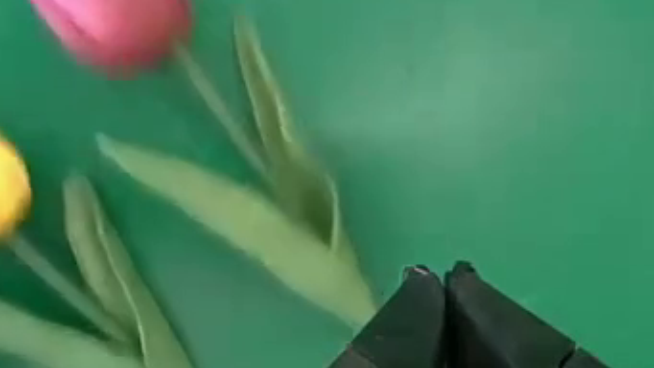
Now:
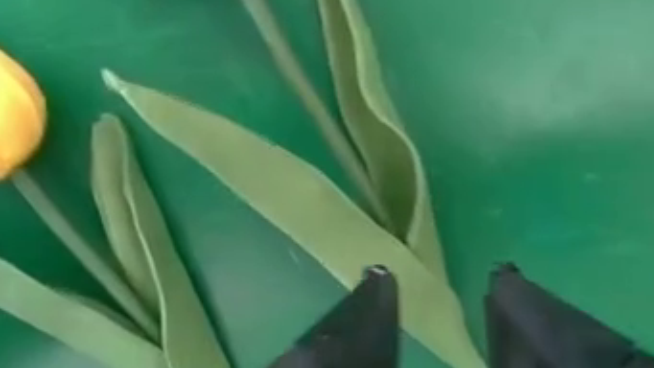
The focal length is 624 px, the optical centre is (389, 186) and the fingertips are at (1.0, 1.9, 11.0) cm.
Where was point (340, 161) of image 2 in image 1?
[272, 191]
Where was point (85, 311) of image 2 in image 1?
[73, 339]
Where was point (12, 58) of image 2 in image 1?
[3, 136]
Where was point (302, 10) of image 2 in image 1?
[231, 81]
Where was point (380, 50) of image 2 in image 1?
[293, 105]
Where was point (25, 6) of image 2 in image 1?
[7, 94]
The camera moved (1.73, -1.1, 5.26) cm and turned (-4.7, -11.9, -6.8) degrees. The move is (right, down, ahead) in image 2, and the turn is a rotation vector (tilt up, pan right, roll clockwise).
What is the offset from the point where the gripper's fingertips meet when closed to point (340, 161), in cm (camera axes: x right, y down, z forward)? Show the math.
Match in image 1: (272, 191)
Lens distortion: small
With the camera's turn undone = (272, 191) rotated by (4.7, 11.9, 6.8) degrees = (406, 134)
Disparity in x = 406 - 340 = 66 px
Pixels from centre = 406 - 389 = 17 px
Depth = (focal length · move right - pixels from centre · move ahead) / disparity = (624 · 1.73 - 17 · 5.26) / 66 = (1079.52 - 89.42) / 66 = 990.1 / 66 = 15.0 cm
Right of the camera = (x - centre x) · depth / focal length = (340 - 389) · 15.0 / 624 = -1.2 cm
Down from the camera = (y - centre y) · depth / focal length = (161 - 186) · 15.0 / 624 = -0.6 cm
From the fingertips = (right, down, depth) - fingertips = (-1.2, -0.6, 15.0) - (1.0, 1.9, 11.0) = (-2.2, -2.5, 4.0) cm
If I closed now, would that point be between the fingertips? no
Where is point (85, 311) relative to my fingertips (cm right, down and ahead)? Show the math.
Match in image 1: (73, 339)
Lens distortion: small
With the camera's turn undone = (73, 339) rotated by (4.7, 11.9, 6.8) degrees = (214, 248)
Disparity in x = 214 - 85 = 129 px
Pixels from centre = 214 - 389 = -175 px
Depth = (focal length · move right - pixels from centre · move ahead) / disparity = (624 · 1.73 - (-175) · 5.26) / 129 = (1079.52 - (-920.5)) / 129 = 2000.02 / 129 = 15.5 cm
Right of the camera = (x - centre x) · depth / focal length = (85 - 389) · 15.5 / 624 = -7.6 cm
Down from the camera = (y - centre y) · depth / focal length = (311 - 186) · 15.5 / 624 = 3.1 cm
From the fingertips = (right, down, depth) - fingertips = (-7.6, 3.1, 15.5) - (1.0, 1.9, 11.0) = (-8.6, 1.2, 4.5) cm
If I closed now, would that point be between the fingertips? no
